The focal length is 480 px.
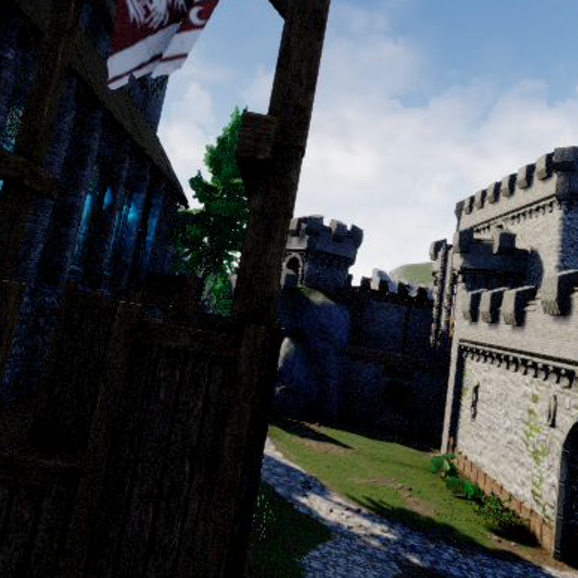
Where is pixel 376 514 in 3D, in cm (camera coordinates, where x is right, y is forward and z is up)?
(391, 2360, -1011)

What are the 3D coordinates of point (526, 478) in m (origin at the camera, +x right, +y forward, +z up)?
(11.79, 25.92, -9.24)

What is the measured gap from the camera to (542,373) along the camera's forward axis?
2508 cm

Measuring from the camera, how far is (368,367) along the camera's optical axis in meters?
43.3

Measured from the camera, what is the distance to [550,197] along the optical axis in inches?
1468

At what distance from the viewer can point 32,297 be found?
42.8ft

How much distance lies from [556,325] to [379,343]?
2722 centimetres

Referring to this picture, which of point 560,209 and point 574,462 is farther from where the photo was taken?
point 560,209

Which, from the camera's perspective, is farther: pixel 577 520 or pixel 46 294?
pixel 577 520

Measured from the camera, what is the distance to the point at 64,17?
658cm

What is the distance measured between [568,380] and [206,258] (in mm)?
18356

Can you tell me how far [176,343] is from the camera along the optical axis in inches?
141

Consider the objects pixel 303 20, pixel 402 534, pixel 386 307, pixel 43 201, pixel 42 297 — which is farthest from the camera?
pixel 386 307

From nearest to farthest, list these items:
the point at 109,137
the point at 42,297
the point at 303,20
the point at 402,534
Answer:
the point at 303,20 < the point at 42,297 < the point at 109,137 < the point at 402,534

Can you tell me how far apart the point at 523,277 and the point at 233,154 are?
27279 mm

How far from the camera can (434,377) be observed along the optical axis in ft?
143

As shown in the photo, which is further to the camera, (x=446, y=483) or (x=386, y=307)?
(x=386, y=307)

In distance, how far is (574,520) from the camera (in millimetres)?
22880

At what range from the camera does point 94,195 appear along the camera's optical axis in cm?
1664

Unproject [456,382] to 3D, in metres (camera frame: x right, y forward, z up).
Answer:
(11.74, 35.45, -6.29)

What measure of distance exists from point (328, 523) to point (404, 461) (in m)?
12.8

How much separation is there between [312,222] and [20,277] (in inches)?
1393

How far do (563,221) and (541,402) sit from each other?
1729cm
